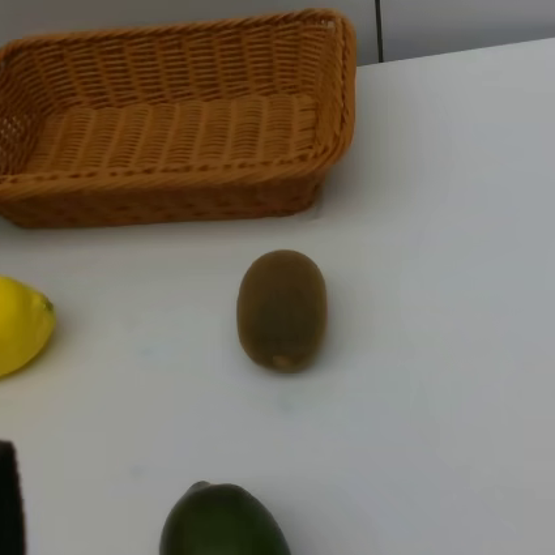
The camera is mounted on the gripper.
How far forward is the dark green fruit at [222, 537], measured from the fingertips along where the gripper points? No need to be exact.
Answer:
approx. 17 cm
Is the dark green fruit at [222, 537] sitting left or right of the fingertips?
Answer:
left
